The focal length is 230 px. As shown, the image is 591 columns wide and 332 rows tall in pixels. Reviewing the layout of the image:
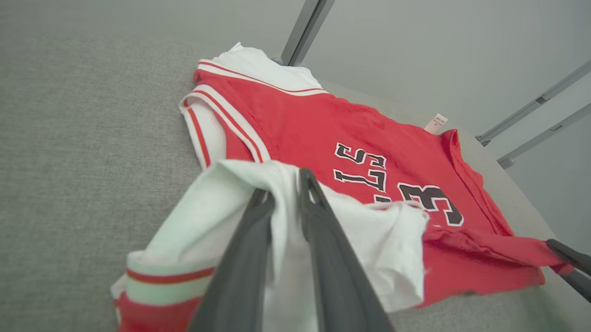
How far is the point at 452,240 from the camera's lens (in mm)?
201

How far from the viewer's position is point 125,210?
0.407 ft

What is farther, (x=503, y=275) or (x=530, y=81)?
(x=530, y=81)

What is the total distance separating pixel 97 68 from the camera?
178 millimetres

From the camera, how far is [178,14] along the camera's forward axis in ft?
1.556

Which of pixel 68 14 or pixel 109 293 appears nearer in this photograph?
pixel 109 293

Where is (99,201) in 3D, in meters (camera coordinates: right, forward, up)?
(-0.109, 0.121, -0.023)

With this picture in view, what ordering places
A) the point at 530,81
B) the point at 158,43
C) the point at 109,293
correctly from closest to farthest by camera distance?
1. the point at 109,293
2. the point at 158,43
3. the point at 530,81

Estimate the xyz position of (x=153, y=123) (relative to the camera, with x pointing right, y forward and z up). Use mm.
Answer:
(-106, 166, 27)

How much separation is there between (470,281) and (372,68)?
620 millimetres

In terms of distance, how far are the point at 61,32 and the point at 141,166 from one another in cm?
17.0

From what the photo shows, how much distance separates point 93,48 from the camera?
0.633ft

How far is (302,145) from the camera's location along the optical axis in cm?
21.2

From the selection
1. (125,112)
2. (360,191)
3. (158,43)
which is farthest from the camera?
(158,43)

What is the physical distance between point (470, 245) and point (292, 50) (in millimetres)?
561

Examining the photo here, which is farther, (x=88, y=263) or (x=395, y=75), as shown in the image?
(x=395, y=75)

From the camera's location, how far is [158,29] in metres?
0.487

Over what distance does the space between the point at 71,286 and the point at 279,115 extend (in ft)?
0.594

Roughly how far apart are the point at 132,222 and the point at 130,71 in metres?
0.140

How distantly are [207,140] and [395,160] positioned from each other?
0.206 m

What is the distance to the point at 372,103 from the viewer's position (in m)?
0.387

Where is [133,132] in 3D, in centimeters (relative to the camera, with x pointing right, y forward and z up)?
(-11.3, 15.5, 1.9)

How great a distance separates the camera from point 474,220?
0.262 metres
